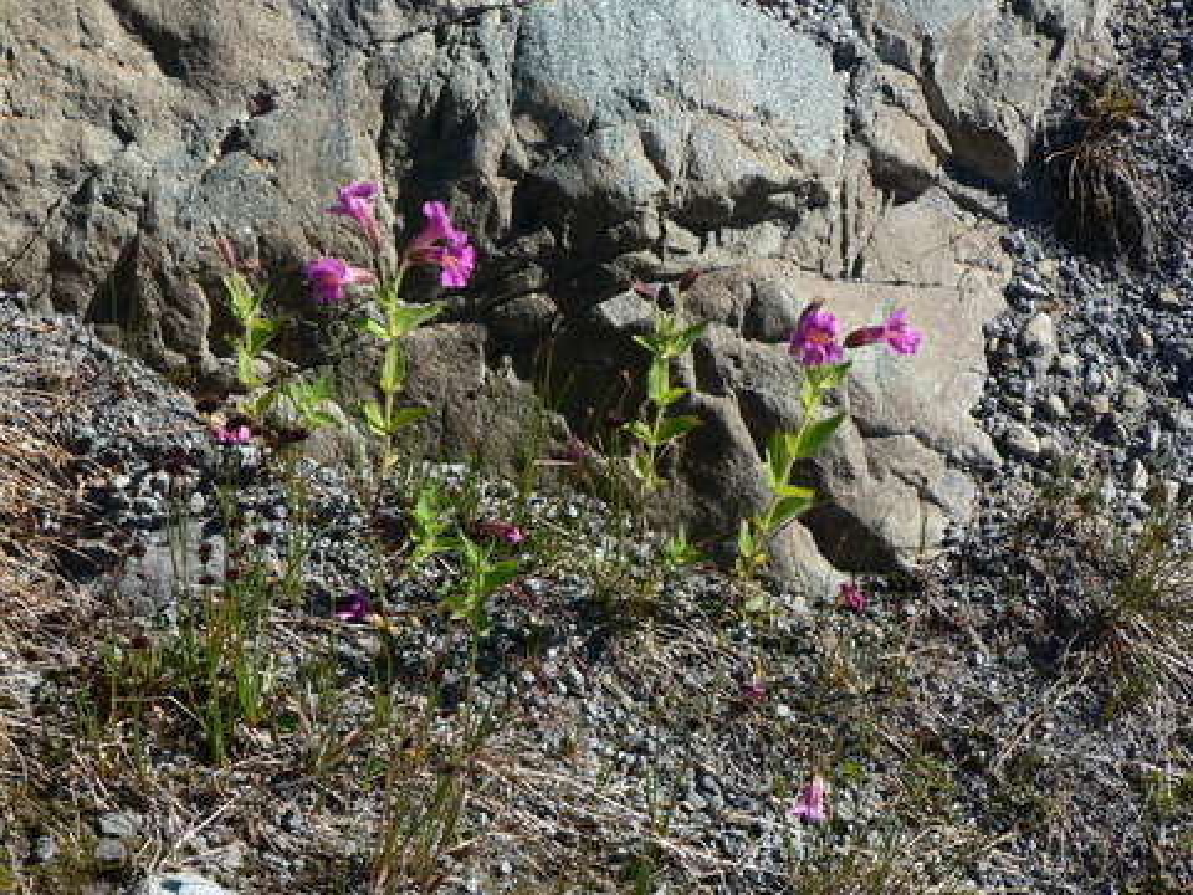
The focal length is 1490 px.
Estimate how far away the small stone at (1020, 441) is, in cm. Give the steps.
Endpoints: (1002, 431), (1040, 451)
Real size ≈ 13.5 cm
Size in the image = √((1040 − 1002)² + (451 − 431)²) = 43 px
Distance = focal length × real size / size in the image = 1490 × 13.5 / 43 = 467.8 cm
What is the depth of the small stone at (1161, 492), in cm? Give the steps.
Endpoints: (1144, 492), (1179, 492)
Real size ≈ 10.9 cm
Size in the image = 1179 − 1144 = 35 px
Distance = focal length × real size / size in the image = 1490 × 10.9 / 35 = 464.0 cm
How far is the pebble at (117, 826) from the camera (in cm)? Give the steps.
Endpoints: (97, 823), (142, 823)
Real size ≈ 9.2 cm
Size in the image = 142 − 97 = 45 px
Distance = focal length × real size / size in the image = 1490 × 9.2 / 45 = 304.6 cm
